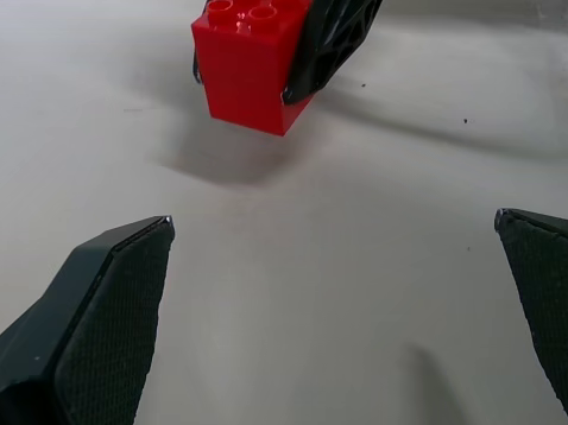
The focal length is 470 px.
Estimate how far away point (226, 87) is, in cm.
15.9
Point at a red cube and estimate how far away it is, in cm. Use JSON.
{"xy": [245, 32], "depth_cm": 14.4}
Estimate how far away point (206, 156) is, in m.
0.189
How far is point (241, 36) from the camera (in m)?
0.144
